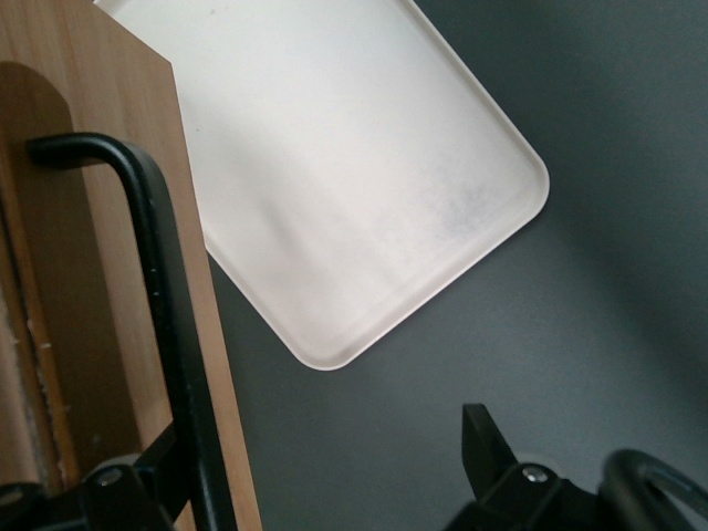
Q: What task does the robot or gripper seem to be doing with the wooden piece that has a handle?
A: Possibly opening or closing it
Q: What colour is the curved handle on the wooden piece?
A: Black
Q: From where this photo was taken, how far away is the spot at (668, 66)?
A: around 33.7 cm
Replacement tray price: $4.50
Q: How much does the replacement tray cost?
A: The replacement tray costs $4.50.
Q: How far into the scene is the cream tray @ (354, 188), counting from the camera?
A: around 37.0 cm
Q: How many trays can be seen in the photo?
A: There is one tray.
